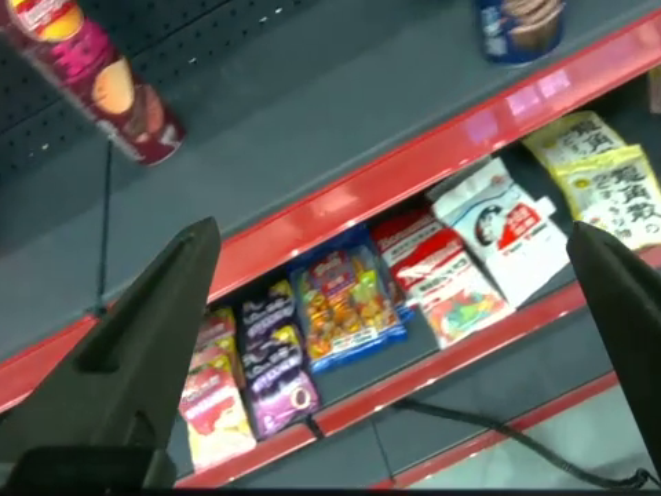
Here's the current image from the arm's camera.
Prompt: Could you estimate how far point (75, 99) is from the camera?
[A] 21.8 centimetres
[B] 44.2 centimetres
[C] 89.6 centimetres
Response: [B]

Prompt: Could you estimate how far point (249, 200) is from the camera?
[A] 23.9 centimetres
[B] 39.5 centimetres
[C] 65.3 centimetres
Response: [B]

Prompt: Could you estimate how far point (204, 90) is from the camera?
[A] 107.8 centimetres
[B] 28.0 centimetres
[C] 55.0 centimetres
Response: [C]

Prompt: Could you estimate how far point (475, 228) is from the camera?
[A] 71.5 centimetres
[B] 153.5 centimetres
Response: [A]

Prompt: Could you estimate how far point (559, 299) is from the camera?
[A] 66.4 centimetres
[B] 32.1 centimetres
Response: [A]

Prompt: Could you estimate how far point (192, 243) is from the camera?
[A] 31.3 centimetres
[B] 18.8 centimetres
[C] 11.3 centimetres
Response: [C]

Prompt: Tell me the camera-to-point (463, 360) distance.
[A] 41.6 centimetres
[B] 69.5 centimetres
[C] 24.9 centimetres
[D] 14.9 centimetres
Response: [B]

